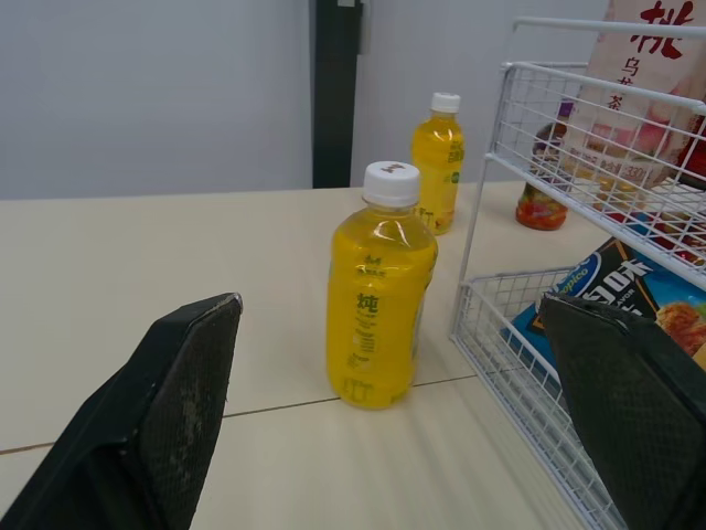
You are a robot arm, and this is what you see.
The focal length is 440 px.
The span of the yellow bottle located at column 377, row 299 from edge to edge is 6 centimetres.
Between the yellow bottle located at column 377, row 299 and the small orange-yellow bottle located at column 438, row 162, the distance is 28 centimetres.
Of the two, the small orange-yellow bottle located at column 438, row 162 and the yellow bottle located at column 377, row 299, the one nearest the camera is the yellow bottle.
